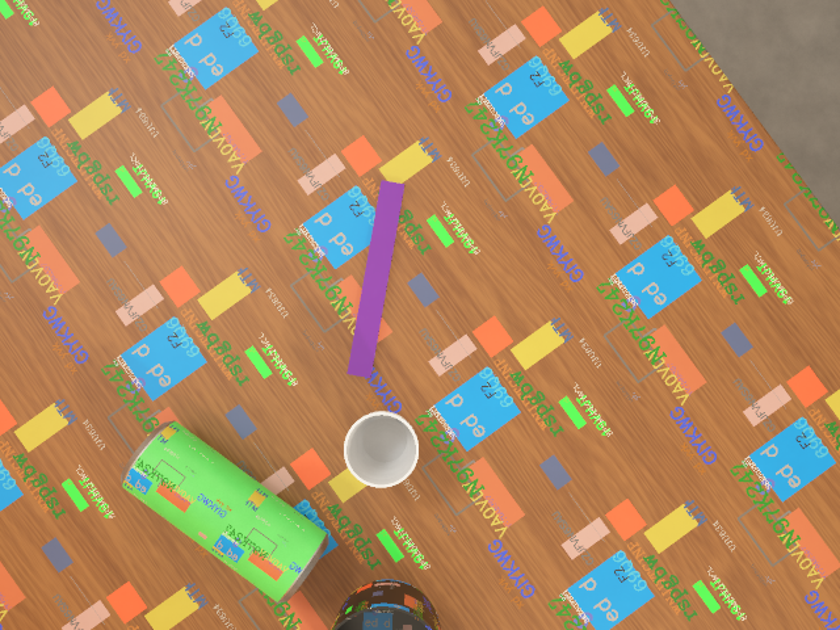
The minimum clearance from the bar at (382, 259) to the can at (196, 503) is 9.3 centimetres.
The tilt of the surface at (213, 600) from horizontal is 0°.
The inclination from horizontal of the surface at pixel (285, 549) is 22°.
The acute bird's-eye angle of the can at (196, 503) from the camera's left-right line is 36°.
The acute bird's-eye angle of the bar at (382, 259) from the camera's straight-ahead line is 12°.
